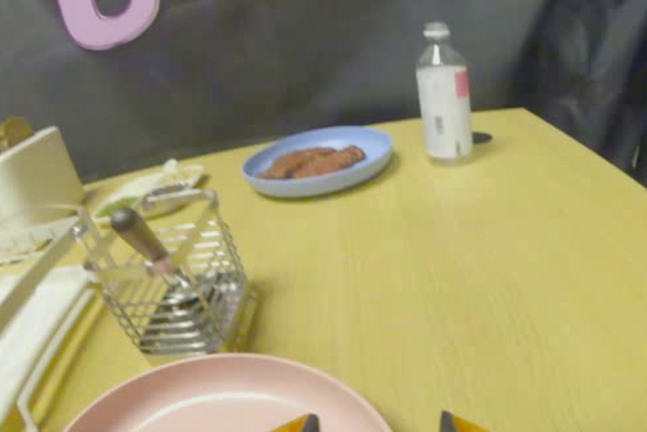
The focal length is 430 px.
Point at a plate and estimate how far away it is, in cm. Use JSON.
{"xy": [372, 139], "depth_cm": 56.6}
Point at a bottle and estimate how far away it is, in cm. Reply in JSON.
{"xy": [441, 67], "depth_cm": 44.1}
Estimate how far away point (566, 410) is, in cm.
22.5
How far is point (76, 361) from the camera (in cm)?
29.5
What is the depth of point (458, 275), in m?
0.34
